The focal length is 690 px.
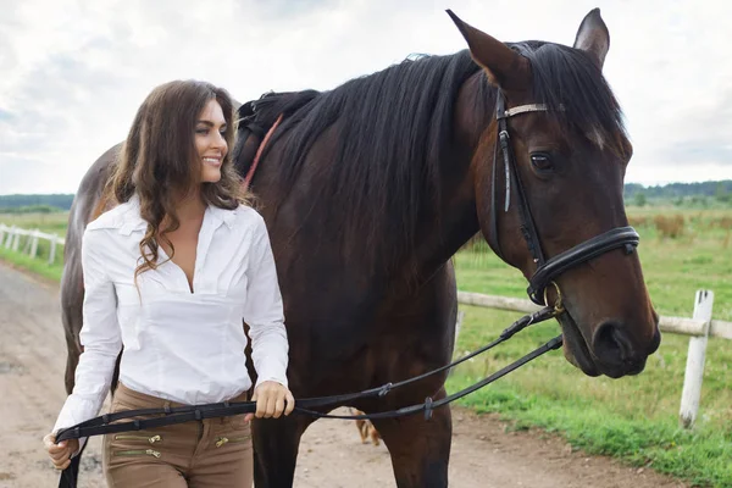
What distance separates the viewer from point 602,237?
6.60 feet

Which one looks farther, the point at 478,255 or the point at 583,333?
the point at 478,255

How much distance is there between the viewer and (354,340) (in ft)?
8.81

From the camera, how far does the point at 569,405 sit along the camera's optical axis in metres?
5.73

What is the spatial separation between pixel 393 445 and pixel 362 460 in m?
2.04

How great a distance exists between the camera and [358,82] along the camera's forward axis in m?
2.86

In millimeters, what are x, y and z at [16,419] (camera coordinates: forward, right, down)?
(5625, -2838, 1421)

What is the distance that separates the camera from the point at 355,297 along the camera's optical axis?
2641 mm

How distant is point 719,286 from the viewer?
11.8 meters

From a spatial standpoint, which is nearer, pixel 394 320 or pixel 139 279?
pixel 139 279

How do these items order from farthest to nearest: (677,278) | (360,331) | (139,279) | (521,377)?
1. (677,278)
2. (521,377)
3. (360,331)
4. (139,279)

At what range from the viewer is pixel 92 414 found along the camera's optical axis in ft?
6.44

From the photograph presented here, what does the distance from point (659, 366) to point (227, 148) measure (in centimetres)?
614

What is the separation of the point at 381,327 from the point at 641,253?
15.7 meters

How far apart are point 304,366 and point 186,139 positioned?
1129mm

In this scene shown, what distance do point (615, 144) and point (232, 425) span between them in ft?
4.70

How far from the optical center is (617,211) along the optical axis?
6.74 feet

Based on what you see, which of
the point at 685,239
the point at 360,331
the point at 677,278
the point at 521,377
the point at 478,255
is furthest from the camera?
the point at 685,239

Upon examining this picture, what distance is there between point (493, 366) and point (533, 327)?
2.28 m

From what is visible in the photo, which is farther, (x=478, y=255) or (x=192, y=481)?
(x=478, y=255)

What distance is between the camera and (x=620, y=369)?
6.66 ft

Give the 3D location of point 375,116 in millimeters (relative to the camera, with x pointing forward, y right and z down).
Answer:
(2674, 35, -492)

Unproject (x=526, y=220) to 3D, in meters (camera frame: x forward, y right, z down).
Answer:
(2.17, 0.50, -0.07)
